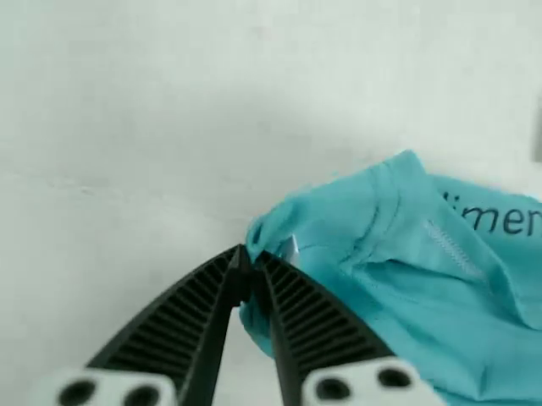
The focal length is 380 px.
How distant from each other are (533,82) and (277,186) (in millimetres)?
192

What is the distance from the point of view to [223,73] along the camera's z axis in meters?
0.301

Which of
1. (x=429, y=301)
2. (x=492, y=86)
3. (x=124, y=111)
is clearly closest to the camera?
(x=429, y=301)

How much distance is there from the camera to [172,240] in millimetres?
290

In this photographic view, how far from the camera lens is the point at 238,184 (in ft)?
0.941

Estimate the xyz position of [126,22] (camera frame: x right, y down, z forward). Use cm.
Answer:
(-12.0, -15.1, 32.1)

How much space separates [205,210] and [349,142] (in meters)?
0.118

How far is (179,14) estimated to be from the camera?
1.032 feet

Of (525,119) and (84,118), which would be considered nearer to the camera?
(525,119)

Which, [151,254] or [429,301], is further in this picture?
[151,254]

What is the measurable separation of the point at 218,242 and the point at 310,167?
0.088 metres

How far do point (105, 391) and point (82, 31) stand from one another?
34.0 centimetres

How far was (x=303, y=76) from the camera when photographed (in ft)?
0.955

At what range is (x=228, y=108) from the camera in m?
0.296

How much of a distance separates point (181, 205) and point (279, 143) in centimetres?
8.8

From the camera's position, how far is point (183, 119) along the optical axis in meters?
0.301

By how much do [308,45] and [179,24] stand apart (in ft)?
0.356

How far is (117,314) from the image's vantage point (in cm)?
29.1

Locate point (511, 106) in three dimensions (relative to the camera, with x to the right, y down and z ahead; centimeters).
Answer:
(16.6, -6.6, 26.4)

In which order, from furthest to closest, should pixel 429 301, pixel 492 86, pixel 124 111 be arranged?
pixel 124 111 → pixel 492 86 → pixel 429 301

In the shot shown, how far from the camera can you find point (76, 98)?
0.319 metres

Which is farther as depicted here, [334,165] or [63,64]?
[63,64]

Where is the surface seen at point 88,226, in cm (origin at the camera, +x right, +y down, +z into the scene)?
(-14.3, 1.8, 30.2)
